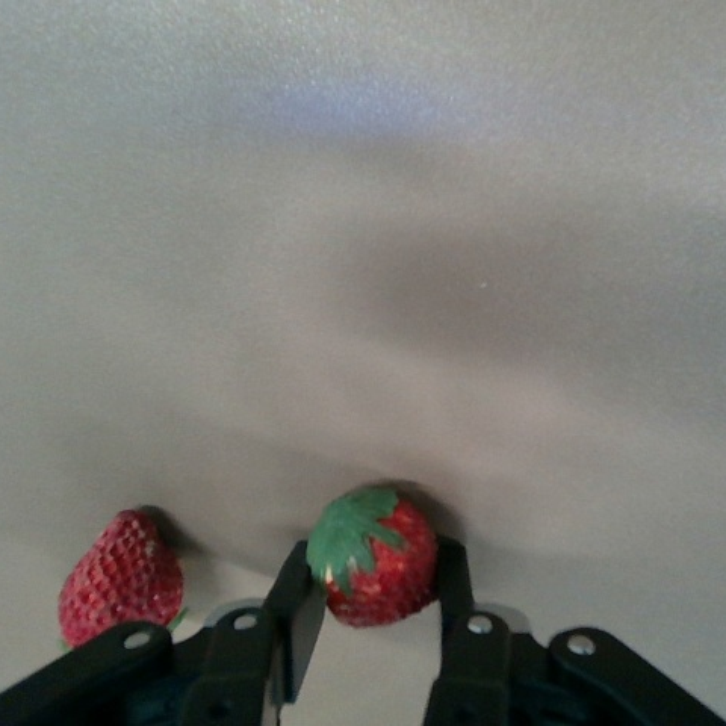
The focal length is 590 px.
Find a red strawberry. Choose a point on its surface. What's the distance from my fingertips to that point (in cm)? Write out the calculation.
Where the fingertips would meet: pixel (382, 578), depth ≈ 16.4 cm
Red strawberry: pixel (372, 548), depth ≈ 13.6 cm
Ahead = object depth - fingertip depth = 13.6 - 16.4 = -2.8 cm
Right of the fingertips ≈ 0.0 cm
Down from the fingertips ≈ -1.7 cm
Straight-line distance = √(ahead² + right² + down²) = √((-2.8)² + 0.0² + (-1.7)²) = 3.3 cm
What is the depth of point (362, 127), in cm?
12.0
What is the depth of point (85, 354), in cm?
14.7
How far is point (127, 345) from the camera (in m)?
0.144
